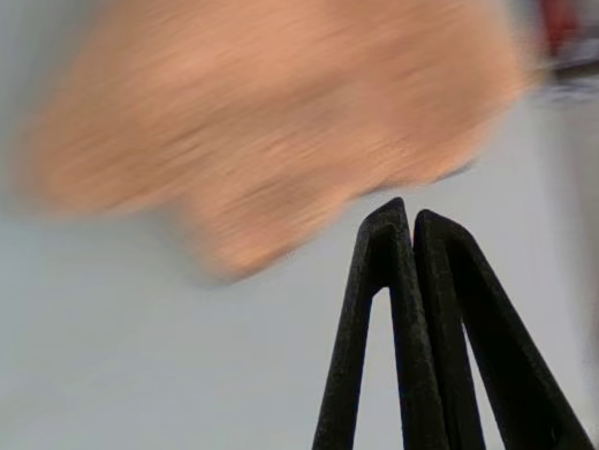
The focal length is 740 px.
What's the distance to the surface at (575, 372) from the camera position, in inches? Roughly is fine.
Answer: 13 inches
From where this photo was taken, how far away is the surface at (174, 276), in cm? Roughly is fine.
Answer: 28 centimeters
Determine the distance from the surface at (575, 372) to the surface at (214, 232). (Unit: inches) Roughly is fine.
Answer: 7 inches
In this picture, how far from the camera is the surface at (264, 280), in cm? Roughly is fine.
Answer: 29 centimeters
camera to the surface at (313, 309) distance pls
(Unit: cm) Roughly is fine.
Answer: 30 centimeters
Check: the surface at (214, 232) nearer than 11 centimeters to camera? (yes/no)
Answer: No
